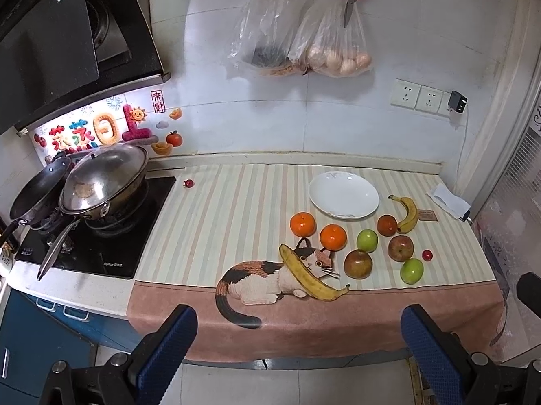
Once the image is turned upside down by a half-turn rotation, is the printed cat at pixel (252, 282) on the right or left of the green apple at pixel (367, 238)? Right
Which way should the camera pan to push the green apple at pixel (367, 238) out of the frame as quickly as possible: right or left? Left
